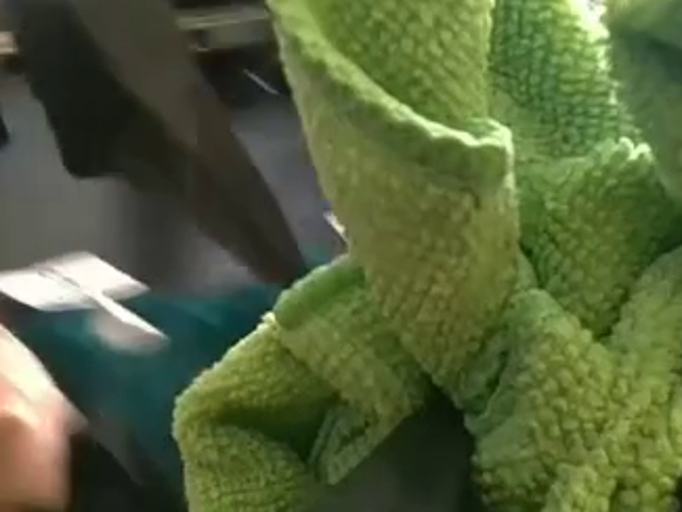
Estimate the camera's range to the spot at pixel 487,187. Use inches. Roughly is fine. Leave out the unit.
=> 3
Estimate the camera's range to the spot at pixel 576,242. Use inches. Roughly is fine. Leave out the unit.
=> 3
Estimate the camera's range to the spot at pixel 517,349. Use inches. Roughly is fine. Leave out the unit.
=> 3
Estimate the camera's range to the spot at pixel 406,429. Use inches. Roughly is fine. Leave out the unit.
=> 3
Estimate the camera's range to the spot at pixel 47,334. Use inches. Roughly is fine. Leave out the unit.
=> 11
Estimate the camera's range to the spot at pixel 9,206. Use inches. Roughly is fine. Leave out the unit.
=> 14
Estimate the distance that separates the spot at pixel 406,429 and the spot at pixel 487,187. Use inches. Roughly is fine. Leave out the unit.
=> 1
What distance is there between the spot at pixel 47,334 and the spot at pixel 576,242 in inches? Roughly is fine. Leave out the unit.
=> 9
